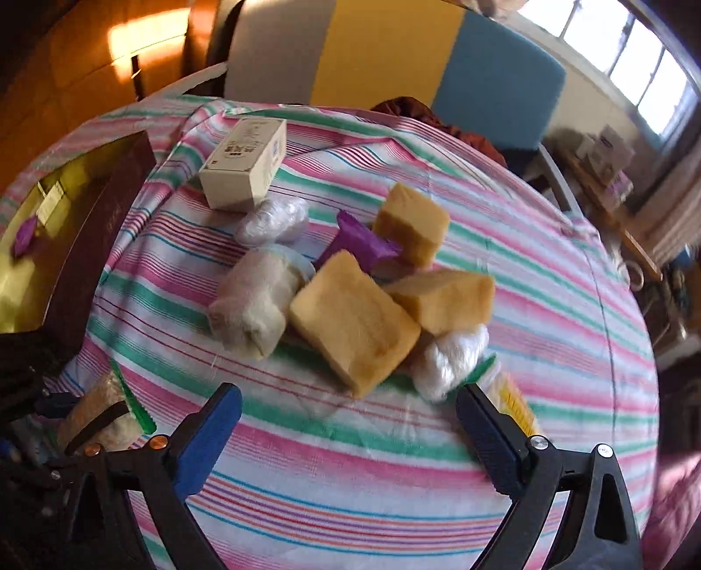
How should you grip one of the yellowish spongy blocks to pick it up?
Close your jaws gently on two opposite sides of the block, since it looks soft and could be squashed.
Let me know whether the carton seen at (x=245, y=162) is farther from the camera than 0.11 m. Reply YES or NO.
YES.
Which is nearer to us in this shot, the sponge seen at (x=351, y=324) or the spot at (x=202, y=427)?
The spot at (x=202, y=427).
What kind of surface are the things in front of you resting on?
They are resting on a table covered with a striped cloth.
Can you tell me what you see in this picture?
Several yellowish spongy blocks lie among a rolled whitish bundle, shiny white crumpled wads, a crumpled purple item and a small white box on a striped cloth, with an open box to the left and a chair with grey, yellow and blue panels behind the table.
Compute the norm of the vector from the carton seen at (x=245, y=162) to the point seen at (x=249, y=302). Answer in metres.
~0.128 m.
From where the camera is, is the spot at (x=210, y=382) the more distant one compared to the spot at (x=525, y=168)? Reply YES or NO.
NO.
